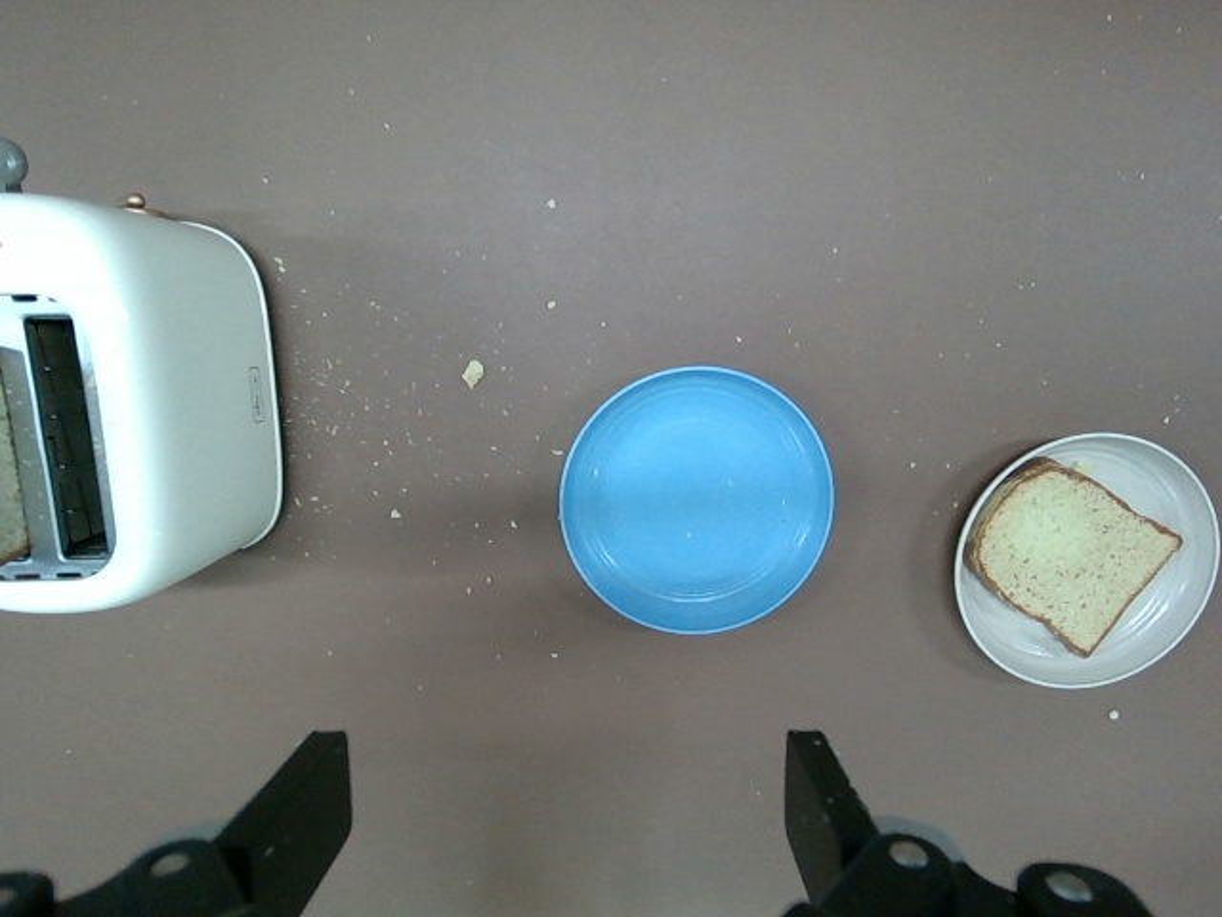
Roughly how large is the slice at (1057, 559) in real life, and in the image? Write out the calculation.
Real size ≈ 10.7 cm
Opposite edges: (1020, 610), (1108, 492)
Size in the image = sqrt((1108 - 1020)^2 + (610 - 492)^2) = 147 px
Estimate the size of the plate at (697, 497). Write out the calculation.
Real size ≈ 19.9 cm
Opposite edges: (560, 500), (833, 500)
Size in the image = 833 - 560 = 273 px
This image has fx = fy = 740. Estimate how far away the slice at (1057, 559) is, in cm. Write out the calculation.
Depth = focal length * real size / size in the image = 740 * 10.7 / 147 = 53.9 cm
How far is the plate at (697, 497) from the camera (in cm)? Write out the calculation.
Depth = focal length * real size / size in the image = 740 * 19.9 / 273 = 53.9 cm
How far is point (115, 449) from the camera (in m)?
0.38
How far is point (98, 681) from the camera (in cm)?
57.7
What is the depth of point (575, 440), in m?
0.53
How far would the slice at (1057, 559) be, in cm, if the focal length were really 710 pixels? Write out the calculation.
Depth = focal length * real size / size in the image = 710 * 10.7 / 147 = 51.7 cm
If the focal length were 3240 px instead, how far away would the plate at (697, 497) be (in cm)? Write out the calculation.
Depth = focal length * real size / size in the image = 3240 * 19.9 / 273 = 236.2 cm
